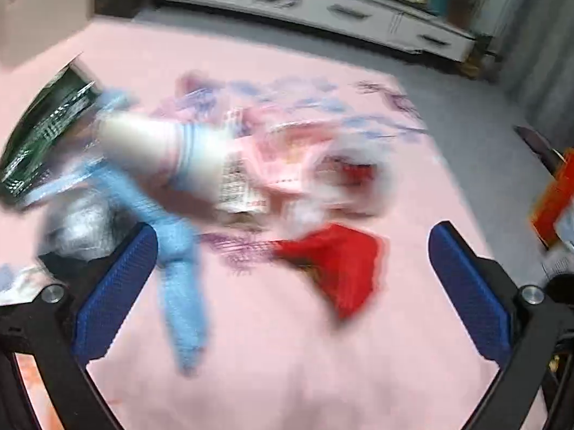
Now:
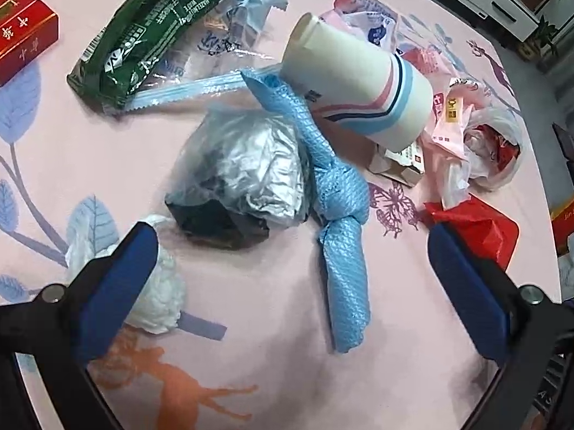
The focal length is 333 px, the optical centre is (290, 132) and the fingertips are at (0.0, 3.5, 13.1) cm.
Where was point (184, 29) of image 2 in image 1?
[58, 139]
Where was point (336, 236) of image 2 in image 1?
[167, 276]
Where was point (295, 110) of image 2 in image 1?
[113, 184]
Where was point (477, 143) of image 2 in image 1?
[334, 174]
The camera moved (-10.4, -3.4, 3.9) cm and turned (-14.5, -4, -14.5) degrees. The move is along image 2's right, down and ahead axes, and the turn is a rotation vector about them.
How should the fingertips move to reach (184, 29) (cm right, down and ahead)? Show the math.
In image 1: (58, 139)
Lens distortion: too large to triangulate
Depth by eye ≈ 19.4 cm
Right of the camera ≈ -6.7 cm
Down from the camera ≈ -6.4 cm
From the fingertips = (right, down, depth) - fingertips = (-6.7, -6.4, 19.4) - (0.0, 3.5, 13.1) = (-6.7, -9.9, 6.3) cm
Between the fingers? no
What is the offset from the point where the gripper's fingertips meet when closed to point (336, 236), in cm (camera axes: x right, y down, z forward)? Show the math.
In image 1: (167, 276)
Lens distortion: too large to triangulate
Depth by eye ≈ 17.5 cm
Right of the camera ≈ 2.5 cm
Down from the camera ≈ 5.7 cm
From the fingertips = (right, down, depth) - fingertips = (2.5, 5.7, 17.5) - (0.0, 3.5, 13.1) = (2.5, 2.2, 4.4) cm
Between the fingers? no
